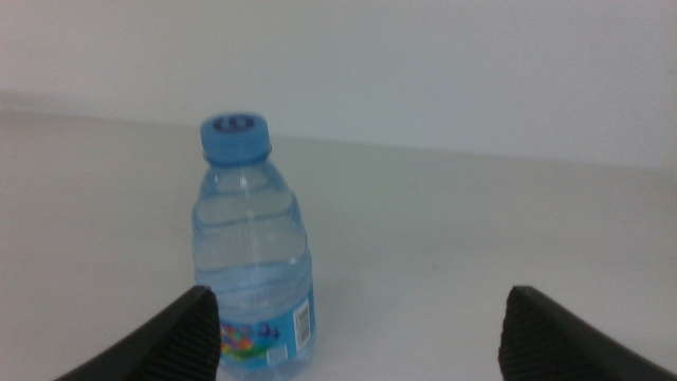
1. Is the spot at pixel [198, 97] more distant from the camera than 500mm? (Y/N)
Y
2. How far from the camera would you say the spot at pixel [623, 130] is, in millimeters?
approx. 523mm
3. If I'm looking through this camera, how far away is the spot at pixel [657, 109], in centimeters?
approx. 50.4cm
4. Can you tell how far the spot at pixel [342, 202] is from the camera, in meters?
approx. 0.479m
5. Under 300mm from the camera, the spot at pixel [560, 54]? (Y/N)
N
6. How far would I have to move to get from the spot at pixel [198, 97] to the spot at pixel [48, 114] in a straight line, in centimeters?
approx. 22.4cm
